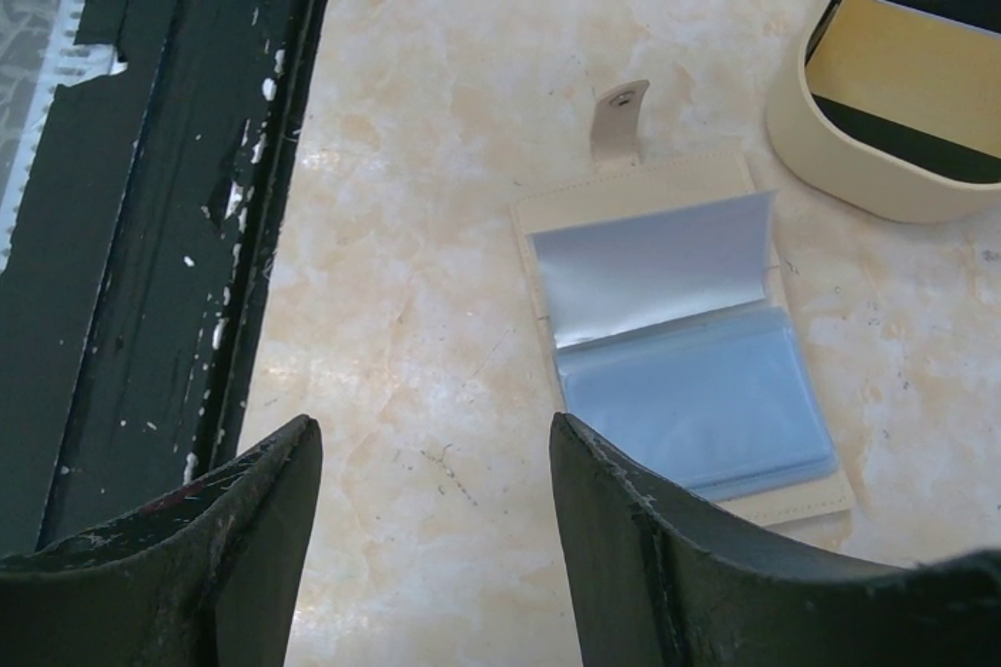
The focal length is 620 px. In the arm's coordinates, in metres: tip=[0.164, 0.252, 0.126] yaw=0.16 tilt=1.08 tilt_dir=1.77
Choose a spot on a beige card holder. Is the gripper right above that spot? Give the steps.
Beige card holder: pixel (633, 188)
Where the gripper would land: (460, 451)
Gap right in the image ≈ 0.078 m
Gap up in the image ≈ 0.116 m
Image right, in the arm's axes = (cos(yaw), sin(yaw)) = (cos(0.16), sin(0.16)) = (0.987, 0.159)
Image up, in the arm's axes = (-sin(yaw), cos(yaw)) = (-0.159, 0.987)
Move = gap right * image right + gap up * image up = 0.078 * (0.987, 0.159) + 0.116 * (-0.159, 0.987) = (0.059, 0.127) m
Goal = tip + move = (0.164, 0.252) + (0.059, 0.127) = (0.223, 0.379) m
Distance to move = sqrt(0.059^2 + 0.127^2) = 0.140 m
Lined up (within 0.02 m)? 0.140 >= 0.02, so no
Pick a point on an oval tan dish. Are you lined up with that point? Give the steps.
Oval tan dish: pixel (834, 163)
Where the gripper would land: (460, 451)
Gap right in the image ≈ 0.152 m
Gap up in the image ≈ 0.111 m
Image right, in the arm's axes = (cos(yaw), sin(yaw)) = (cos(0.16), sin(0.16)) = (0.987, 0.159)
Image up, in the arm's axes = (-sin(yaw), cos(yaw)) = (-0.159, 0.987)
Move = gap right * image right + gap up * image up = 0.152 * (0.987, 0.159) + 0.111 * (-0.159, 0.987) = (0.132, 0.134) m
Goal = tip + move = (0.164, 0.252) + (0.132, 0.134) = (0.296, 0.386) m
Distance to move = sqrt(0.132^2 + 0.134^2) = 0.188 m
Lined up (within 0.02 m)? 0.188 >= 0.02, so no
